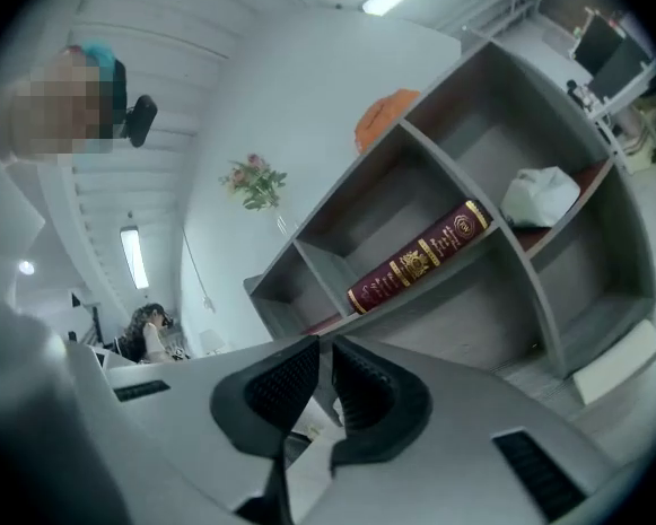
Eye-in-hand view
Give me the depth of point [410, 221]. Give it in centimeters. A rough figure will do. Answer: ~36 cm
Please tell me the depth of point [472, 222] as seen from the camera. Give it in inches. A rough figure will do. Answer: ~7 in
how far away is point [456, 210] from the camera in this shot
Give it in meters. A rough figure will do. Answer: ~0.19 m
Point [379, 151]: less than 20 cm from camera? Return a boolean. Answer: False
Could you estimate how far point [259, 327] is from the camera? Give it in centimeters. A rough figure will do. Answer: ~88 cm
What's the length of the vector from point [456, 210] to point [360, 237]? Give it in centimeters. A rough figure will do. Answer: ~26 cm
